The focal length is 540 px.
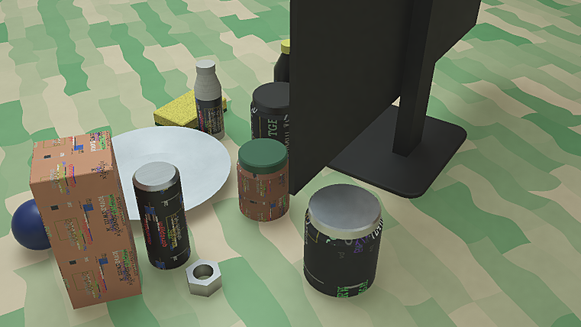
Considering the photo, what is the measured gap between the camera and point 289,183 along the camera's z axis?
61.1cm

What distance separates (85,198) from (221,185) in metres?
0.254

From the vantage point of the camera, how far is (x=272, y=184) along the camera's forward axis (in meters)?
0.698

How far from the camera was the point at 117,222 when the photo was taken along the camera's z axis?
1.858 ft

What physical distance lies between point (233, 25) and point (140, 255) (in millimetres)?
756

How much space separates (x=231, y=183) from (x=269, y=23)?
621mm

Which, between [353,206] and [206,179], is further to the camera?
[206,179]

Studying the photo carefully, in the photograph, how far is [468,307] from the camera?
629mm

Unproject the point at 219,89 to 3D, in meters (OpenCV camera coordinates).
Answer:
(-0.112, -0.116, 0.852)

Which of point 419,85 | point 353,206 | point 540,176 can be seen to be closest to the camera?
point 353,206

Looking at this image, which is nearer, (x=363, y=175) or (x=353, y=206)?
(x=353, y=206)

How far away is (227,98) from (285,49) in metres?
0.204

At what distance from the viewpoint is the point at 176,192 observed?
0.609 meters

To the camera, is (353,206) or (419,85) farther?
(419,85)

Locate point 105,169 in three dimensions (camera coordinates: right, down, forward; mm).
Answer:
(-181, 6, 526)

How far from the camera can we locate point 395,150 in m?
0.853

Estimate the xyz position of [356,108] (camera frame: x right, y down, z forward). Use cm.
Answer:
(8.2, -6.9, 68.0)

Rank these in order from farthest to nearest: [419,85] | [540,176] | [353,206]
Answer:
[540,176], [419,85], [353,206]

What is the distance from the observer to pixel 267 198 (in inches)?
27.93

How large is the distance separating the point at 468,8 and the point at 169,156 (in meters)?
0.567

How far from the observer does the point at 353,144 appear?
2.877ft

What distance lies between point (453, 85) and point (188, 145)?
0.532 m

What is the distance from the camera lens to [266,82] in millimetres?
1065
